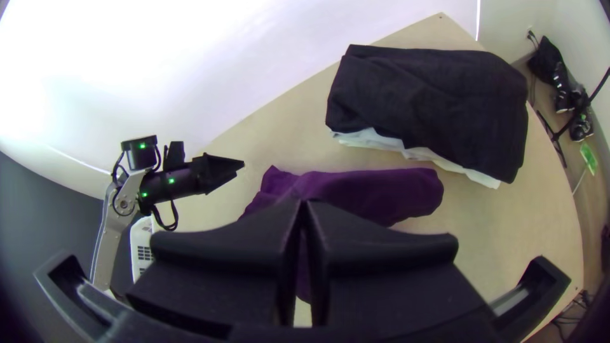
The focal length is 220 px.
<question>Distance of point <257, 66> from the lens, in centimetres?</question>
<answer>61.2 centimetres</answer>
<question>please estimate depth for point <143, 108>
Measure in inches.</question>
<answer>23.5 inches</answer>
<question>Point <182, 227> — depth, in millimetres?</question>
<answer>594 millimetres</answer>
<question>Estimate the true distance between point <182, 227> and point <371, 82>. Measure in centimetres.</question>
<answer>67.8 centimetres</answer>
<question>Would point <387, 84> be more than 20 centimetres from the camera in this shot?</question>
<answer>Yes</answer>
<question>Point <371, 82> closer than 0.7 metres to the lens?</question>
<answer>Yes</answer>
